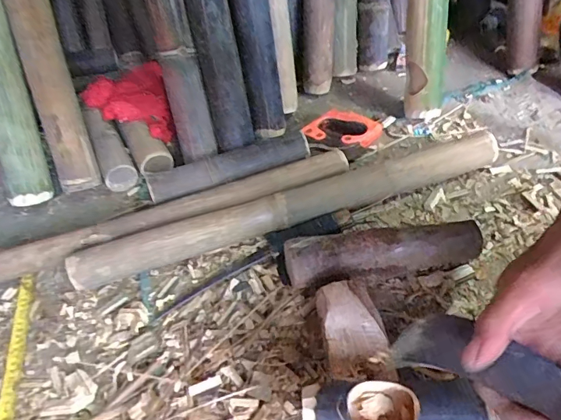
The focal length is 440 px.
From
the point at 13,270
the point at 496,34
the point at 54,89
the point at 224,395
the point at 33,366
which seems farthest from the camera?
the point at 496,34

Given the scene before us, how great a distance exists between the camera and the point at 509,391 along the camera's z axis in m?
0.294

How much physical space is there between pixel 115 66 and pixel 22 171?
1.636 ft

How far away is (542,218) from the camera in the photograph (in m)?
0.633

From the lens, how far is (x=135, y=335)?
55.1cm

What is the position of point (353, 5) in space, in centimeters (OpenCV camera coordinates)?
(14.6, -41.0, 88.4)

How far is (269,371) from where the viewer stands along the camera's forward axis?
509 millimetres

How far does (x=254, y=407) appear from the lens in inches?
18.85

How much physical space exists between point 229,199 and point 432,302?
0.315 meters

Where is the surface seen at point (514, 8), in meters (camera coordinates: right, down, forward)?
(0.462, -0.397, 0.870)

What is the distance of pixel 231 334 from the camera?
0.543m

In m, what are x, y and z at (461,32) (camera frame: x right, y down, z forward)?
(0.453, -0.445, 1.102)

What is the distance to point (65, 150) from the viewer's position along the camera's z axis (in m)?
0.695

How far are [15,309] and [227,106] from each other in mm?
432

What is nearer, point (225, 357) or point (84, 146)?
point (225, 357)

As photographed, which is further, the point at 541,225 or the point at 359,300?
the point at 541,225

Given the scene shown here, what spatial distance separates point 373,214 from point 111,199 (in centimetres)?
43.5

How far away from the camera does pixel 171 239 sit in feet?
1.958

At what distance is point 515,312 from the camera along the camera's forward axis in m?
0.278

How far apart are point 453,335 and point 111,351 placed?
0.413 m

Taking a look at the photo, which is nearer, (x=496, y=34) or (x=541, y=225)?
(x=541, y=225)

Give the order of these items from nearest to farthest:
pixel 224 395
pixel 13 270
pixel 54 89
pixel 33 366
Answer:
pixel 224 395
pixel 33 366
pixel 13 270
pixel 54 89

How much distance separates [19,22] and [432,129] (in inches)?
27.32
